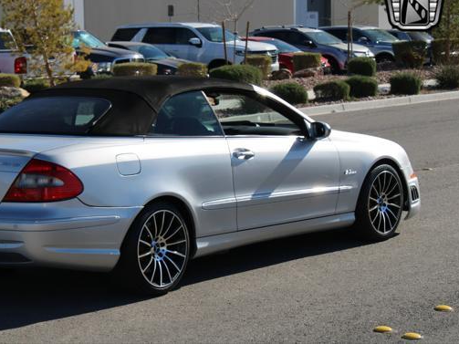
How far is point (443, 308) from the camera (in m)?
6.27
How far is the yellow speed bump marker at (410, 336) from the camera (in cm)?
570.7
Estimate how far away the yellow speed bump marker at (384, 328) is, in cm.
584.0
